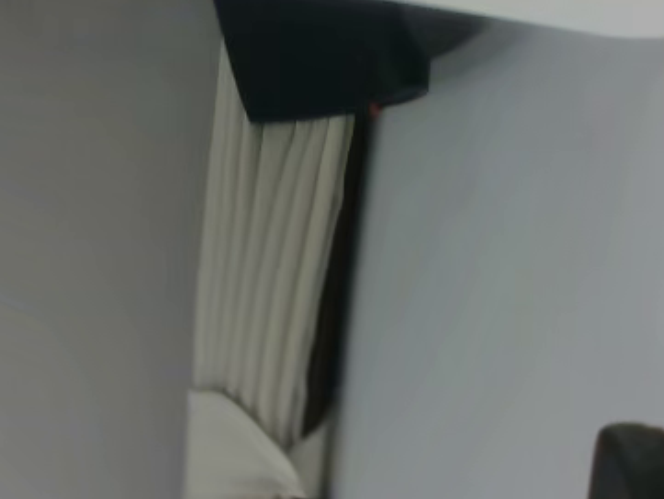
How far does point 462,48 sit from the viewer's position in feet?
2.902

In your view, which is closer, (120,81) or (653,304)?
(653,304)

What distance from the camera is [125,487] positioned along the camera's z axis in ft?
4.298

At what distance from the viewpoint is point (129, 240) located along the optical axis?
128.8 centimetres

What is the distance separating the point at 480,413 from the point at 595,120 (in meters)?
0.245

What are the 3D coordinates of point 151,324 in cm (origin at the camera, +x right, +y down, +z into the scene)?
(-21.0, 8.8, 130.3)

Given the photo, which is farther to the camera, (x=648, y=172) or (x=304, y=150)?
(x=304, y=150)

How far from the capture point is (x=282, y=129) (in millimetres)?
1116

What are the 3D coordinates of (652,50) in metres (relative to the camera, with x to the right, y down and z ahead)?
(0.181, -0.113, 0.651)

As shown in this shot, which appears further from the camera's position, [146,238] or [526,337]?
[146,238]

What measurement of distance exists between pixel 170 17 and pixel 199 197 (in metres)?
0.208

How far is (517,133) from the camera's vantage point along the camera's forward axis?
0.798m

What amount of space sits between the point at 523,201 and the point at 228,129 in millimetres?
460

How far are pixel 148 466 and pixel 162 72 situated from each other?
45.9 cm

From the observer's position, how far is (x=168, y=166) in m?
1.293

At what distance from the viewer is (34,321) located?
4.151 feet

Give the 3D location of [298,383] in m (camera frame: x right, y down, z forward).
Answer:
(-0.034, 0.137, 1.141)

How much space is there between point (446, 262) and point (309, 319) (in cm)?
25.0

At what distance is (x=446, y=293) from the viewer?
90.4 centimetres

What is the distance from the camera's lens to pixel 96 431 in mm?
1295

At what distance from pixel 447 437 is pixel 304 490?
326 mm

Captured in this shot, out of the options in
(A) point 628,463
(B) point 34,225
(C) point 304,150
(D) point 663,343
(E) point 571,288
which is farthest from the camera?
(B) point 34,225

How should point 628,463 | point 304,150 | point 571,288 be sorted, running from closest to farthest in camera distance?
point 628,463 < point 571,288 < point 304,150
